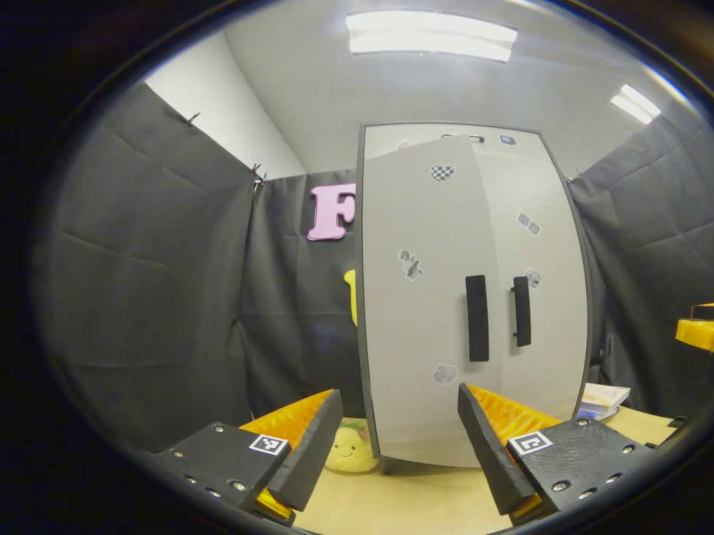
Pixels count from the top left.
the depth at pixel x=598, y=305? 80.3 centimeters
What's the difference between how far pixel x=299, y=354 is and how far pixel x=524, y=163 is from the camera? 63.4 centimeters
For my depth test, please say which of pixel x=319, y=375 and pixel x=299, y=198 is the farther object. pixel x=299, y=198
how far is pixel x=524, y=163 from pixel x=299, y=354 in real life 134.4 centimeters
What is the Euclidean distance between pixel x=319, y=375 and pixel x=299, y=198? 118.9 centimeters
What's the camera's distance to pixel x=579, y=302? 41.7 centimeters
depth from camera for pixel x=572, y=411 35.1 centimeters
